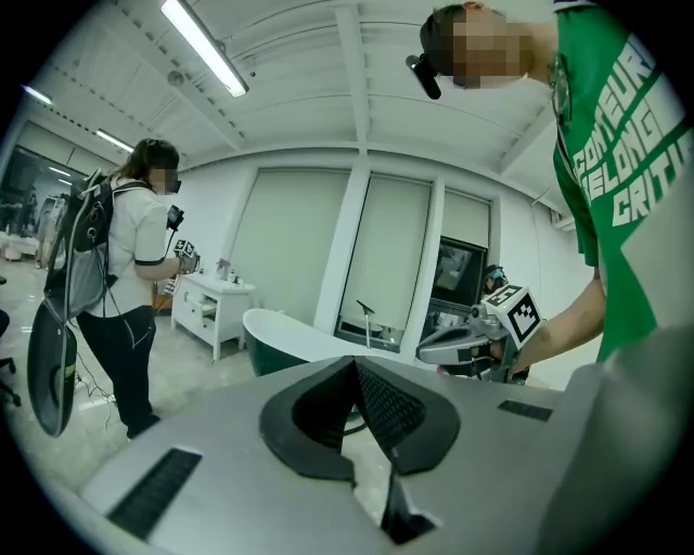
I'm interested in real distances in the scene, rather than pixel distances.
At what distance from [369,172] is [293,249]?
1.383 m

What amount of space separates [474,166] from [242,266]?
10.712 ft

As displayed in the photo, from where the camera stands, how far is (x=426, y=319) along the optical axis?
1.854 meters

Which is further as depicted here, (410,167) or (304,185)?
(304,185)

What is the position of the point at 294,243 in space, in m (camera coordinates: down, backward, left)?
(-0.419, -2.034, 0.698)

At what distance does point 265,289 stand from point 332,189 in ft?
5.303

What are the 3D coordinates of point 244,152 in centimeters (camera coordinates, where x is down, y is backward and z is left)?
(-195.3, -195.9, 163.9)

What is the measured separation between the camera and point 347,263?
1.798 meters

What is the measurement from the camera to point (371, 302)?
1877mm

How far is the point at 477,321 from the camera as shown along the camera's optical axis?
21.5 centimetres

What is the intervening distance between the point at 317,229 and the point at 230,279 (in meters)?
1.226

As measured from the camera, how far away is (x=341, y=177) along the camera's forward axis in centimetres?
204.1

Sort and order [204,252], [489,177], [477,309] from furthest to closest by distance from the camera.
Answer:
[204,252], [489,177], [477,309]

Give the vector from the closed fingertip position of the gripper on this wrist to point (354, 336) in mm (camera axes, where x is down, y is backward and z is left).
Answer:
(669, -1760, -58)

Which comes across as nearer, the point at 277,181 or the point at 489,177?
the point at 489,177

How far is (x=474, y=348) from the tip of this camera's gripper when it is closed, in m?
0.185

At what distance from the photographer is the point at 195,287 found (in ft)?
4.653

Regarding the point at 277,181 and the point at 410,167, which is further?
the point at 277,181

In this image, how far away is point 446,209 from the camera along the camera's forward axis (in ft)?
5.898

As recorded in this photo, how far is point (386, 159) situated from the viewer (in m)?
1.749

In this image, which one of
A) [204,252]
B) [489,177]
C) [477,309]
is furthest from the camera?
[204,252]

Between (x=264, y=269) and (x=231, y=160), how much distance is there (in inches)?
85.75

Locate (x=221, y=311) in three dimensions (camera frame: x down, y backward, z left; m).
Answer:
(0.362, -1.389, 1.274)

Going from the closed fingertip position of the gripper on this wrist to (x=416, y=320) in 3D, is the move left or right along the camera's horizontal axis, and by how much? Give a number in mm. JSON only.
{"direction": "right", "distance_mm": 704}

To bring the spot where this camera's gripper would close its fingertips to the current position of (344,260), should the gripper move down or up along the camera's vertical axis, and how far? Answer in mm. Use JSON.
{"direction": "up", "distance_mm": 215}

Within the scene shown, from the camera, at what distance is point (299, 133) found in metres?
1.771

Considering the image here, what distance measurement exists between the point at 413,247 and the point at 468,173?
1.214 metres
